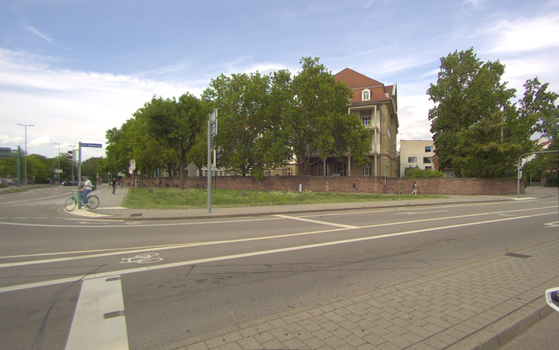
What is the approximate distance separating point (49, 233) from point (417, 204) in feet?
68.2

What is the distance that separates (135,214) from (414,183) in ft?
116

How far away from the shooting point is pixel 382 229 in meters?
9.27

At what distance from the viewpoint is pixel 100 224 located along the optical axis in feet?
35.0

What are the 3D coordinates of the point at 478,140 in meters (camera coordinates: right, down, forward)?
(28.16, -4.99, 40.99)

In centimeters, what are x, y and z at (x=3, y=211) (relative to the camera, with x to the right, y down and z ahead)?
(-1270, 151, 1310)

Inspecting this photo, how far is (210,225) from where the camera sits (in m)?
10.7

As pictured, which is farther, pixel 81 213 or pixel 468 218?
pixel 81 213

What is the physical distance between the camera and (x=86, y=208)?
14881 mm

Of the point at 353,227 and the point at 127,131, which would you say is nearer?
the point at 353,227

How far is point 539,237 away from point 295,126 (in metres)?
36.7

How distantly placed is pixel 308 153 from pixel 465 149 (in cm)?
2489

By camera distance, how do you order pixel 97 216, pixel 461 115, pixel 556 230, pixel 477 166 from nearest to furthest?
pixel 556 230 → pixel 97 216 → pixel 477 166 → pixel 461 115

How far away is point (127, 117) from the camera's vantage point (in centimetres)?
7146

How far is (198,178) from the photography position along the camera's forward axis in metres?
54.3

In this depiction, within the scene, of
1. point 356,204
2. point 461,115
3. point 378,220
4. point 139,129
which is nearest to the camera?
point 378,220

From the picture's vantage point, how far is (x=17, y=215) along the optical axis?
40.2ft

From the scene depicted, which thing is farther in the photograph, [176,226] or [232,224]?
[232,224]

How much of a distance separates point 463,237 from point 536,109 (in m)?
40.8

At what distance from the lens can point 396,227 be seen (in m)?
9.64

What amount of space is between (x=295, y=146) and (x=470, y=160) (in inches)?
950

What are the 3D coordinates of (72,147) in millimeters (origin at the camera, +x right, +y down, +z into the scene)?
(-11300, -1515, 15473)

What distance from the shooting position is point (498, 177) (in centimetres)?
4109
